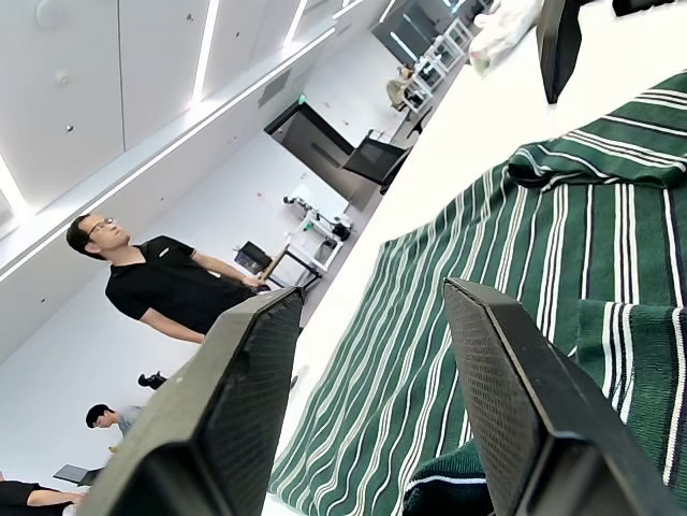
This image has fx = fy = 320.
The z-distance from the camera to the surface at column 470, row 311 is 3.1 in.
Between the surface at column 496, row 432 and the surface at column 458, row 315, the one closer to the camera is the surface at column 496, row 432.
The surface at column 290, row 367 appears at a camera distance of 3.6 in.
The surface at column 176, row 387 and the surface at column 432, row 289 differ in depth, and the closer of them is the surface at column 176, row 387.
